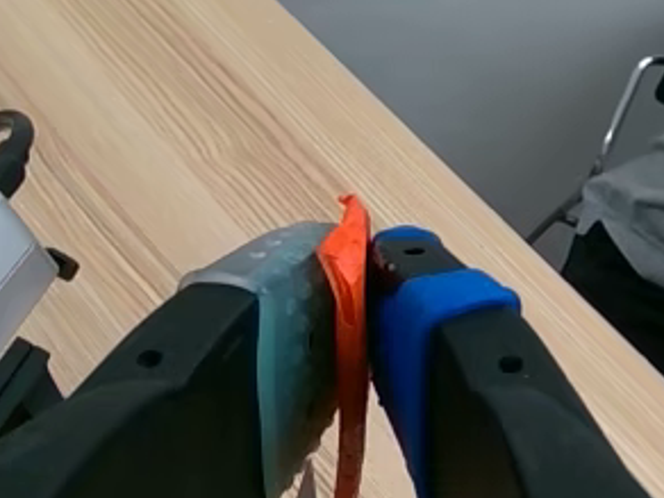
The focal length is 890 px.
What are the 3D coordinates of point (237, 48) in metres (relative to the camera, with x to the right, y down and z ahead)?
(-0.064, -0.138, 0.626)

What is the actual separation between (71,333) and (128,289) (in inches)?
1.50

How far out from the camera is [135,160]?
0.547 metres

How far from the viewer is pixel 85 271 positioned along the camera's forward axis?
494 millimetres

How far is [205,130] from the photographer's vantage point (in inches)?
22.54

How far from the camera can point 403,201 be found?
56.7 cm

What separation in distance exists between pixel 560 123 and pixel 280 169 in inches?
23.82

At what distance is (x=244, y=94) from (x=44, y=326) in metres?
0.211

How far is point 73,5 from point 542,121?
24.57 inches

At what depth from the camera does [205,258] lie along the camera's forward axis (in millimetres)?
513

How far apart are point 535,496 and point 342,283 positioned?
0.052 meters

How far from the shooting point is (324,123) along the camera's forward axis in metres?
0.597

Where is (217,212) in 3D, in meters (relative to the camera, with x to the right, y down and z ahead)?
(-0.066, -0.021, 0.535)

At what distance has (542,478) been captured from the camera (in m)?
0.071

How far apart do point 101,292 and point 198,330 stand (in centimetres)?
40.8

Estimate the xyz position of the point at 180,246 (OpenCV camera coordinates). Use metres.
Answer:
(-0.083, -0.001, 0.515)

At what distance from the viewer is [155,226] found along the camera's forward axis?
1.708 feet

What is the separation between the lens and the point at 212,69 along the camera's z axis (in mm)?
608
